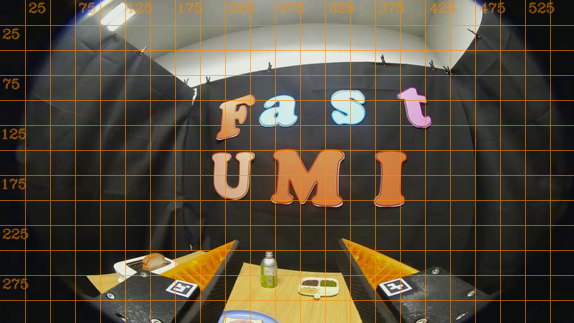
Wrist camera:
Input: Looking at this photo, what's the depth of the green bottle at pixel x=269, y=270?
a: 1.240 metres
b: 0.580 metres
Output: b: 0.580 metres
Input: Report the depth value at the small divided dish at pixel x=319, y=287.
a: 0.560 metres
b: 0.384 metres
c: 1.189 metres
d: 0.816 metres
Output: a: 0.560 metres
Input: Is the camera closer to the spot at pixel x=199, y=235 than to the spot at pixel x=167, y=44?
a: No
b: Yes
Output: b: Yes
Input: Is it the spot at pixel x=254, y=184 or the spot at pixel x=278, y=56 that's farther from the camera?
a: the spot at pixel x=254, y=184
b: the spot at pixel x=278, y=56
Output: b: the spot at pixel x=278, y=56
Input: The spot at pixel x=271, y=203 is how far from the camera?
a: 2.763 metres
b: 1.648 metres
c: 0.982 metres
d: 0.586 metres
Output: c: 0.982 metres
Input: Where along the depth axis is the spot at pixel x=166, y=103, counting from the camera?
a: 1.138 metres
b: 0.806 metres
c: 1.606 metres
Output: a: 1.138 metres
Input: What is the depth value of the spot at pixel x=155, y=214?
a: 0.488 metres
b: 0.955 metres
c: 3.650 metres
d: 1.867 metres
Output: b: 0.955 metres
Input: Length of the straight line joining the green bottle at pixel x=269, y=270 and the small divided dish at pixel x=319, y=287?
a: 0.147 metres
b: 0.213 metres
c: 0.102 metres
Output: b: 0.213 metres
